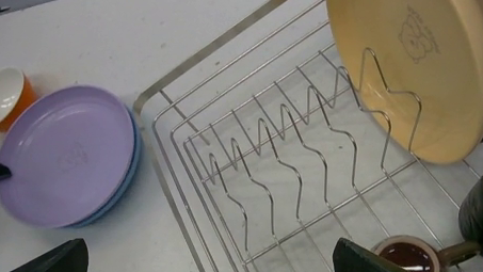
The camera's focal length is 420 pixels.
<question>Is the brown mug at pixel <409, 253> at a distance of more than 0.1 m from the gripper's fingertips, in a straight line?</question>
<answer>Yes</answer>
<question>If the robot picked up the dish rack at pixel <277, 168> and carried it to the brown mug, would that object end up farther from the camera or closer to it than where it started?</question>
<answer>Closer</answer>
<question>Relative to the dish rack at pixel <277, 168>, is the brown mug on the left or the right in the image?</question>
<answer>Right</answer>
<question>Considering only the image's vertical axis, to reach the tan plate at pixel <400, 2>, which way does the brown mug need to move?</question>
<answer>Up</answer>
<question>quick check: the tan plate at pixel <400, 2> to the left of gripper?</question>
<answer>No</answer>
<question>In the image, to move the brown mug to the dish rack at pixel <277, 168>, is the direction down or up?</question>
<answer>Up</answer>
